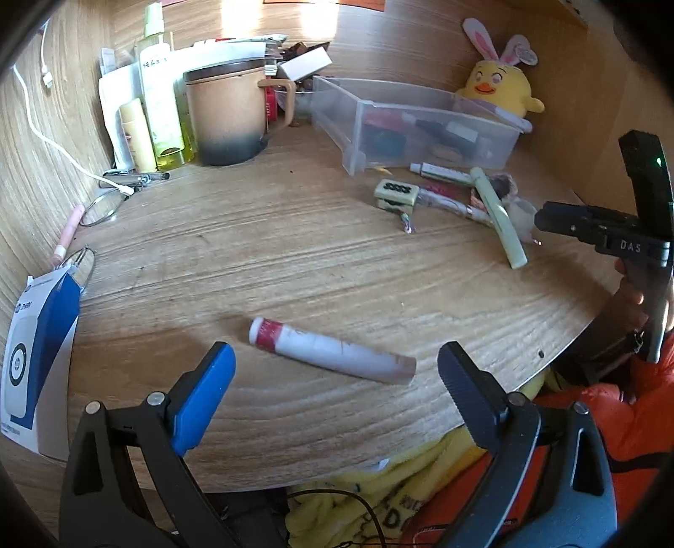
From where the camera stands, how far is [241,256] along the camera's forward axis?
16.9 centimetres

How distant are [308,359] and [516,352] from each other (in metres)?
0.131

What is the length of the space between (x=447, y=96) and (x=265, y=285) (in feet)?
1.406

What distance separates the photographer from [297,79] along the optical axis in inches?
11.67

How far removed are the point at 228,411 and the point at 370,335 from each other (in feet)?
0.281

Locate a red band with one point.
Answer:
(268,334)

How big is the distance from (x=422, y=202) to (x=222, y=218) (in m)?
0.174

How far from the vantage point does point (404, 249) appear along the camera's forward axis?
0.183 m

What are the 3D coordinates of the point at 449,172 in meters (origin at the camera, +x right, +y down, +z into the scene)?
(0.118, -0.105, 0.239)

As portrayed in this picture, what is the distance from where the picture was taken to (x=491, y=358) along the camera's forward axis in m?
0.130

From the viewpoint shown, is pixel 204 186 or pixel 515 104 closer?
pixel 204 186

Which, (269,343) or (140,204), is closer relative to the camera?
(269,343)

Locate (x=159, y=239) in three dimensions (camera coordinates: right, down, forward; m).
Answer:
(-0.146, -0.027, 0.175)

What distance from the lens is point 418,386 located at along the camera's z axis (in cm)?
12.0

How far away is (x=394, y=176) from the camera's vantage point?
251 mm

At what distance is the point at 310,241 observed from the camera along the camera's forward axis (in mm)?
182

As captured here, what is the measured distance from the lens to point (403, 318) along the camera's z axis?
0.481 ft

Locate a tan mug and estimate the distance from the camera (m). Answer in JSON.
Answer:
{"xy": [230, 114], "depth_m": 0.202}

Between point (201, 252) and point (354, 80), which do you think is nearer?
point (201, 252)
